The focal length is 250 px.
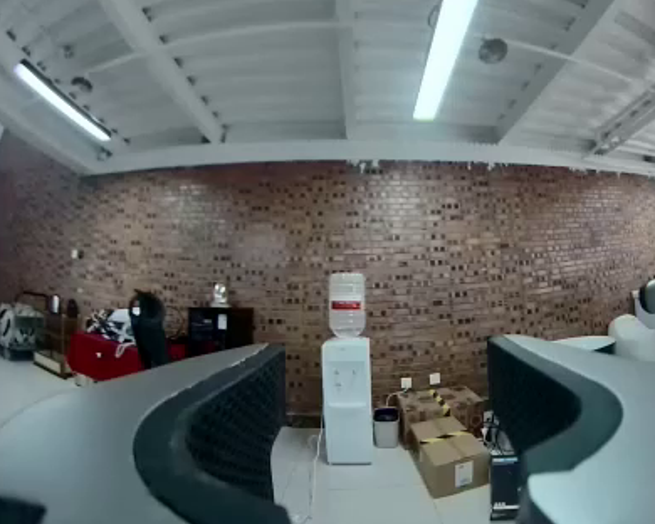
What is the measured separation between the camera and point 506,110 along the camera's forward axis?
1.862m

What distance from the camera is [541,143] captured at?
2.107 m

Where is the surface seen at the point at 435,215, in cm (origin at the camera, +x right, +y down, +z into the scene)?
(100.7, -42.1, 219.3)

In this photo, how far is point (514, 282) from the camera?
200.8 centimetres

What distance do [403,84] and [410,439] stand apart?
9.300 feet

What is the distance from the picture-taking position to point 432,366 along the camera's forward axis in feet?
6.720

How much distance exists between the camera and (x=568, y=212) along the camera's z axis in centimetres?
197.4

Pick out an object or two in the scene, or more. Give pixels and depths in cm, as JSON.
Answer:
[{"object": "dispenser", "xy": [350, 397], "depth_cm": 160.2}]

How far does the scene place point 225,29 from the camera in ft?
4.480

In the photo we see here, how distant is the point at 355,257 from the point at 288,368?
1.130 m

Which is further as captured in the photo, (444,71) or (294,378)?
(294,378)

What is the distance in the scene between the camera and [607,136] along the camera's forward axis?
1.698m

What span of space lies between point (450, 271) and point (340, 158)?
153.4cm

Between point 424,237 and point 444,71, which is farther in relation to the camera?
point 424,237

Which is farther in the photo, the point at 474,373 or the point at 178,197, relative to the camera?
the point at 178,197

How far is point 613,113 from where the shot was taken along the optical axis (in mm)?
1390

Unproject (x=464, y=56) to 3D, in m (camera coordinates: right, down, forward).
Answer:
(1.003, -1.604, 1.372)

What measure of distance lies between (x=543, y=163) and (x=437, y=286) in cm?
198.2
